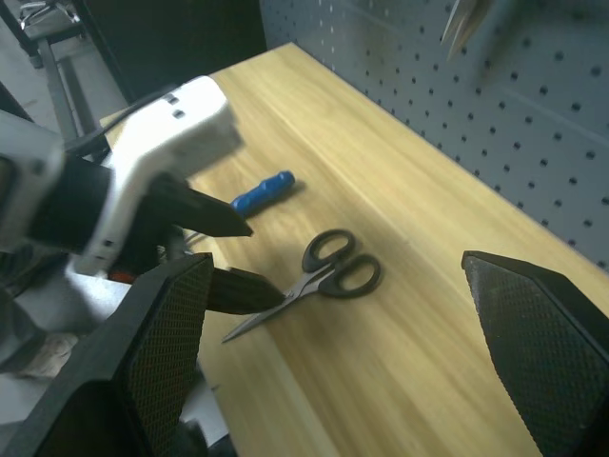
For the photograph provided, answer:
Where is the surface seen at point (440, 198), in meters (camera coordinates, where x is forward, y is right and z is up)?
(0.345, 0.128, 0.027)

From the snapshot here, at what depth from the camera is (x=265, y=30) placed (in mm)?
629

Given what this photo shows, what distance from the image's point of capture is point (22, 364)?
89.6 cm

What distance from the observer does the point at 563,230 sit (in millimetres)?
294

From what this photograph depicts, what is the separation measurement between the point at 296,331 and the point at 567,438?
22.8 centimetres

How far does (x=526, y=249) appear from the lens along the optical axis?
0.302 m

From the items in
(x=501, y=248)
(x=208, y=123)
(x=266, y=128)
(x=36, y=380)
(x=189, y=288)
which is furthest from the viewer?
(x=36, y=380)

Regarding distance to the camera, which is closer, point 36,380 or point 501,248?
point 501,248

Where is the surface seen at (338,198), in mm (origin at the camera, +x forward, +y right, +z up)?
(359, 36, 28)

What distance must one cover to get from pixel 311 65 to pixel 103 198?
410mm

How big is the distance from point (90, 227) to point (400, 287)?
21.9 cm

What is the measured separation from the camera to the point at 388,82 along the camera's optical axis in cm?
40.3

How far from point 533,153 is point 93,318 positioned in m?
1.122

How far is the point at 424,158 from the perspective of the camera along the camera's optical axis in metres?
0.378

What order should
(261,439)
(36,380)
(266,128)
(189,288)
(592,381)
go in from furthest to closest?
(36,380) > (266,128) > (261,439) > (189,288) > (592,381)

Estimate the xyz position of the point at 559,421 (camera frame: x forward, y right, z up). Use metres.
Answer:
(0.067, 0.047, -0.035)

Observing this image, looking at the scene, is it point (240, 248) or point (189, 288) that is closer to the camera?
point (189, 288)

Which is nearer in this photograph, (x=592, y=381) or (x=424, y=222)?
(x=592, y=381)

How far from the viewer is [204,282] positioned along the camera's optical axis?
9.7cm

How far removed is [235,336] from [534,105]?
0.910 ft

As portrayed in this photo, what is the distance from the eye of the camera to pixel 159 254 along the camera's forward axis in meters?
0.206

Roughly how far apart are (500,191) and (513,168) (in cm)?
2.9

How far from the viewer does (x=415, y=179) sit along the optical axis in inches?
14.27
